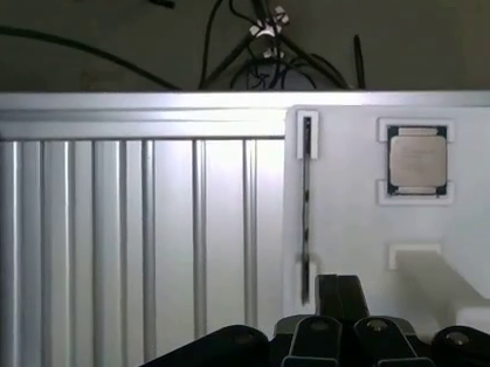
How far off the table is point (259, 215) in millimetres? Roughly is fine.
It's 0 millimeters up.

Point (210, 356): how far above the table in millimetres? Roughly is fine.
It's 266 millimeters up.

